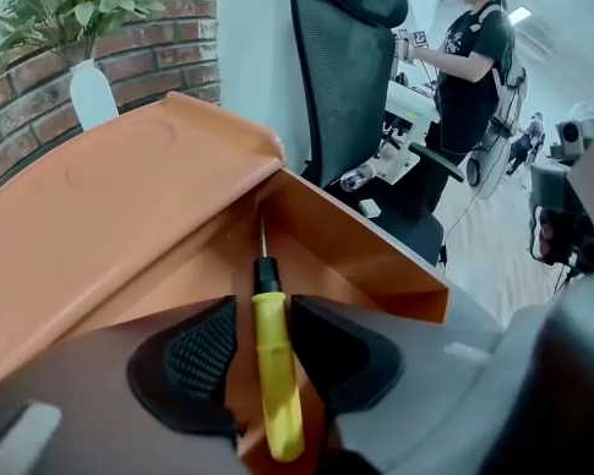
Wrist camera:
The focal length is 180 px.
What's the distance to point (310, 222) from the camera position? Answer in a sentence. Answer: The distance from the camera to point (310, 222) is 12.1 centimeters.
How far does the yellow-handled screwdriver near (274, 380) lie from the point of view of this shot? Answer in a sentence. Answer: The camera sees the yellow-handled screwdriver near (274, 380) at a depth of 9.1 centimeters.
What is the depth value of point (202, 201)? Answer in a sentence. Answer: The camera sees point (202, 201) at a depth of 7.5 centimeters.
